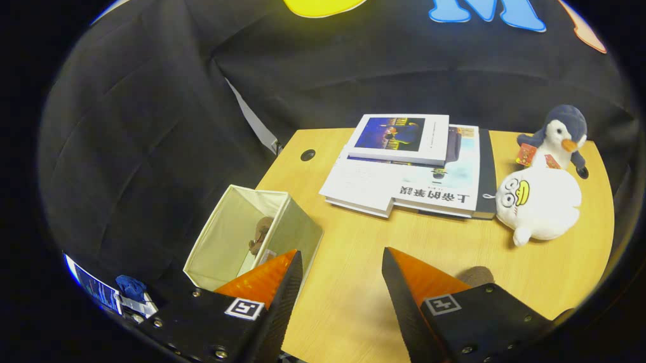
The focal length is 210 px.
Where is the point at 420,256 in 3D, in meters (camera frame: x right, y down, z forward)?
(0.189, 0.173, 0.357)

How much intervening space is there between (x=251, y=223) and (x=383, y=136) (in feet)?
1.395

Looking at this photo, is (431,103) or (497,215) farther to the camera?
(431,103)

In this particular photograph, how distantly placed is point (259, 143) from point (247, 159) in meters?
0.133

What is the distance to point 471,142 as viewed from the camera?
1.262 ft

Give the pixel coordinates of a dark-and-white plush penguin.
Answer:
(561, 134)

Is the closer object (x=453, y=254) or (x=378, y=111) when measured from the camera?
(x=453, y=254)

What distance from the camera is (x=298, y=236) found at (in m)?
0.394

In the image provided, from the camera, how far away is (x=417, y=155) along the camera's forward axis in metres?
0.397

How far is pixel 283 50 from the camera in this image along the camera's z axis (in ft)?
1.978

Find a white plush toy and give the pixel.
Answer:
[538, 200]

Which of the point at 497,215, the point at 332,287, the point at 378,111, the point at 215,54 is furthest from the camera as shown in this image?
the point at 215,54

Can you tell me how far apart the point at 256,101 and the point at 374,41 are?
2.179 feet

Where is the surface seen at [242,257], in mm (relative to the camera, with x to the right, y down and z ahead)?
(-223, 240, 507)

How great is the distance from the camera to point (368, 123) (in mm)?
540

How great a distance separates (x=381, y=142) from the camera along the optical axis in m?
0.466

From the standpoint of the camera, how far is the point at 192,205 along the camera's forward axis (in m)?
0.904

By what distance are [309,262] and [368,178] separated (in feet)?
0.840

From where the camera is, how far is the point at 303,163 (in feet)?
2.347
